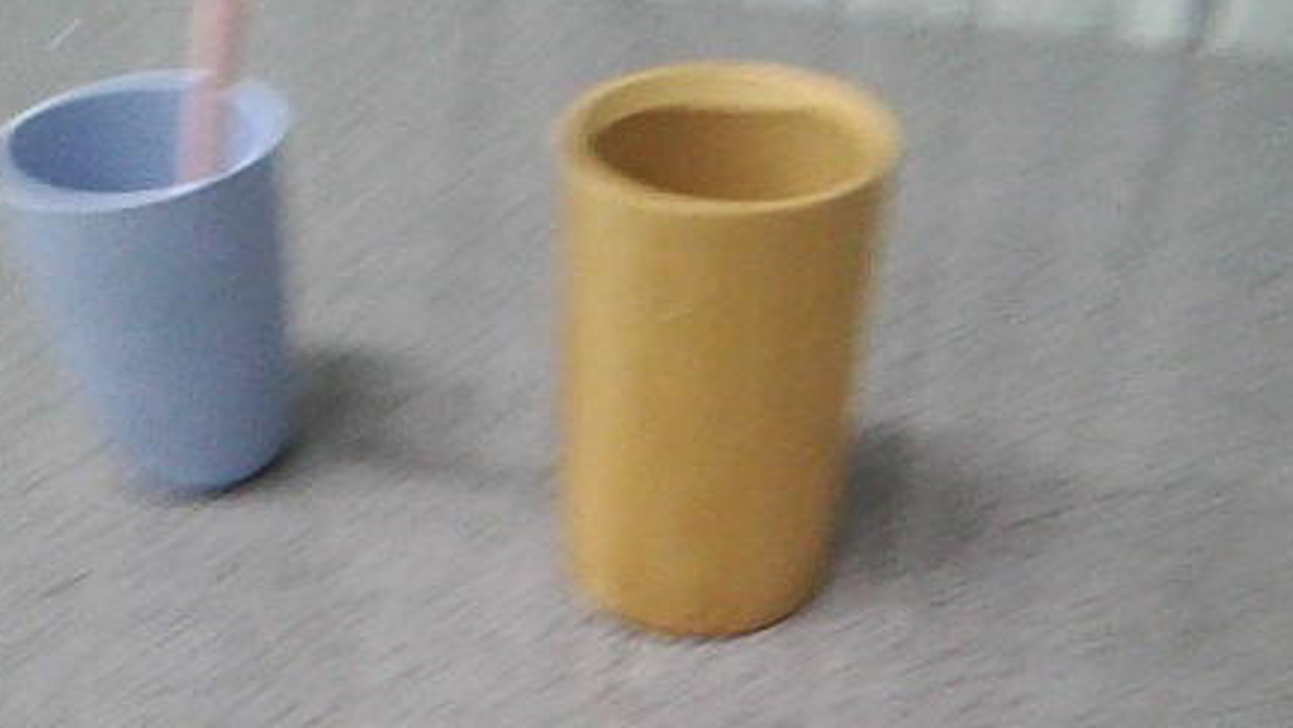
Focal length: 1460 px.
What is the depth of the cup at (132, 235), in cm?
43.1
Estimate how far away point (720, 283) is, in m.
0.334
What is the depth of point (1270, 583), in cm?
42.3
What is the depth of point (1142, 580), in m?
0.425
